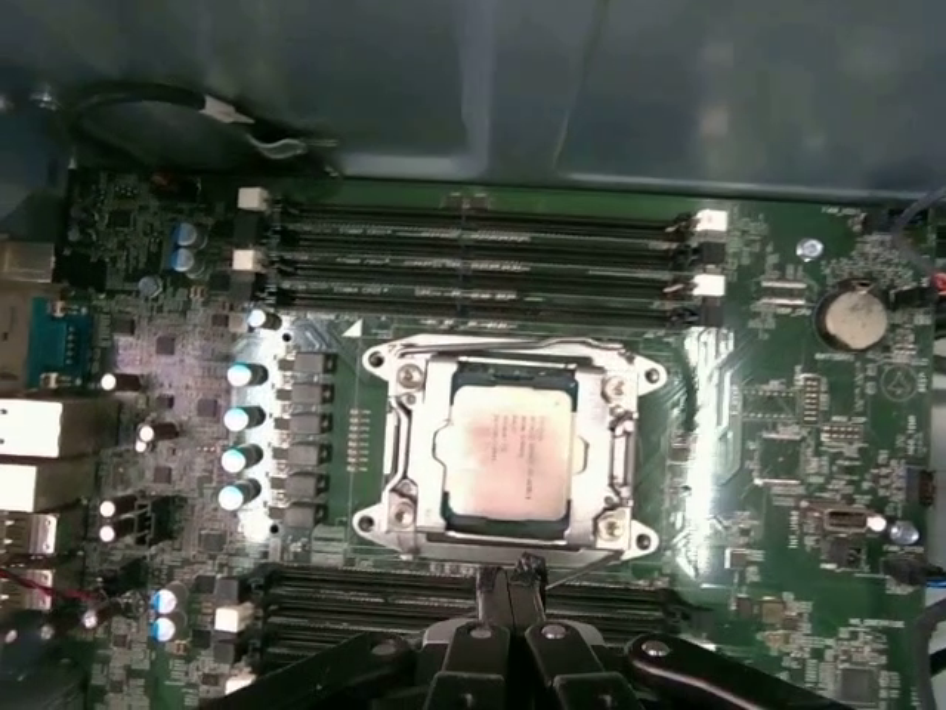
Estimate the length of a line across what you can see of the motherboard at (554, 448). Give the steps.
Real size: about 28.5 cm
Opposite edges: (59, 438), (927, 457)
Size in the image = sqrt((927 - 59)^2 + (457 - 438)^2) = 868 px
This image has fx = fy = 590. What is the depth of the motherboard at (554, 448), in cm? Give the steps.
Distance from the camera = focal length * real size / size in the image = 590 * 28.5 / 868 = 19.4 cm
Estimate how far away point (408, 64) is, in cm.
13.7
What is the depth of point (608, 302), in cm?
20.1
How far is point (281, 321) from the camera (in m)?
0.205
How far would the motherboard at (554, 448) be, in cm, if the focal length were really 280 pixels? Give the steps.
Distance from the camera = focal length * real size / size in the image = 280 * 28.5 / 868 = 9.2 cm
